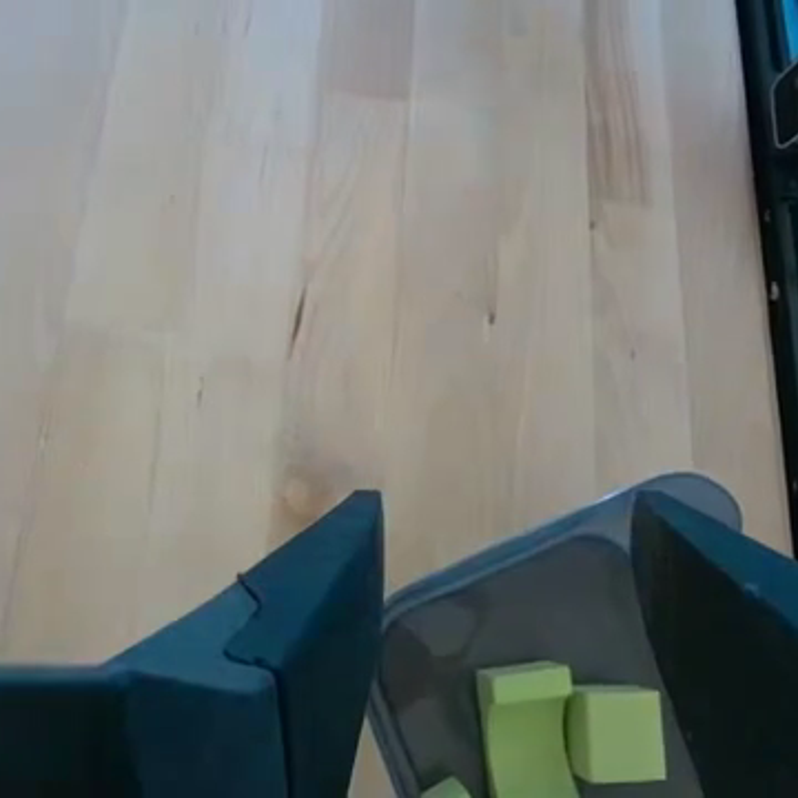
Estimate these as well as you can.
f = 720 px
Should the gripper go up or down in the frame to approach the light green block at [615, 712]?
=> down
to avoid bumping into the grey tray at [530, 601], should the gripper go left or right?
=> left
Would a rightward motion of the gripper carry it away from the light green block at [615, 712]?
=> nope
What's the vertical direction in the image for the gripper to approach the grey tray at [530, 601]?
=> down
